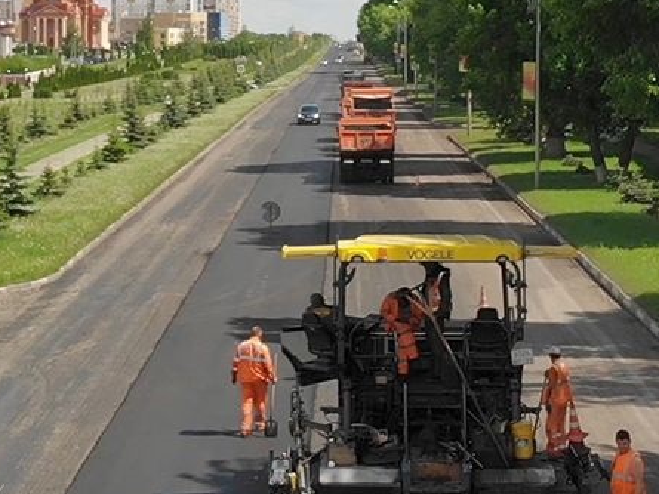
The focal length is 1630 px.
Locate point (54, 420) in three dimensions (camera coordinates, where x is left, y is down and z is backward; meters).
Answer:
(3.78, 2.39, -22.25)

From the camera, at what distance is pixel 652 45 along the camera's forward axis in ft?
138

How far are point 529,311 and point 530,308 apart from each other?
0.71 feet

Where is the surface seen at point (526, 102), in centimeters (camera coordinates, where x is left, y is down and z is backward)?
(-751, -551, -6230)

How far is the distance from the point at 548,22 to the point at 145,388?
34.7m

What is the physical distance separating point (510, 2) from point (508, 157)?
858cm

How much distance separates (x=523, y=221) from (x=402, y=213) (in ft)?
11.9

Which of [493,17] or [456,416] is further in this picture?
[493,17]

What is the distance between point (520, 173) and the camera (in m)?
60.0

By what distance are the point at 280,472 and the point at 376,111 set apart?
46.3m

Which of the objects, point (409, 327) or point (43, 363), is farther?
point (43, 363)

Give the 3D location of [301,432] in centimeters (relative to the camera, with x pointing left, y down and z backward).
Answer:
(28, 184, -1611)

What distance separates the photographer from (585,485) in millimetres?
15214

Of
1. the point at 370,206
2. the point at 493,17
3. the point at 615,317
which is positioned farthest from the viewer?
the point at 493,17

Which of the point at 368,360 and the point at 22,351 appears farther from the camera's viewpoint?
the point at 22,351

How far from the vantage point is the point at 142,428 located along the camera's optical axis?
21564 millimetres

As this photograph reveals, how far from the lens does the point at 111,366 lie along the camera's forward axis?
26.3 m

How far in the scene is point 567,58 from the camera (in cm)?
5594

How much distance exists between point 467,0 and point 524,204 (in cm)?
1552

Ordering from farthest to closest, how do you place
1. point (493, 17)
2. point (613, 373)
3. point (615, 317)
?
point (493, 17), point (615, 317), point (613, 373)

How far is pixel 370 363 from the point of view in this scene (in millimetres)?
16330

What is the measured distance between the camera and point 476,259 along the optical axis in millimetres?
16821

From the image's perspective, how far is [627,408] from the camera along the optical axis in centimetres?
2280
